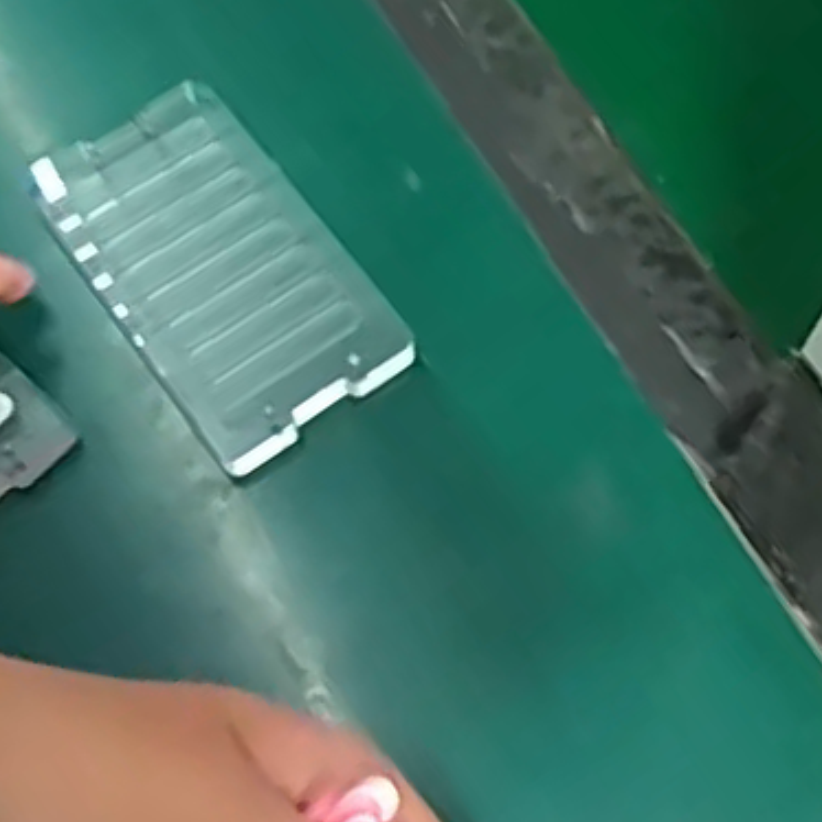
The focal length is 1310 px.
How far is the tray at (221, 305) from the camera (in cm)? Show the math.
Endpoints: (74, 143), (296, 444)
Actual size ~ 11.6 cm
Size in pixels = sqrt((296 - 74)**2 + (444 - 143)**2) = 374 px
Depth = focal length * actual size / size in pixels = 1310 * 11.6 / 374 = 40.6 cm
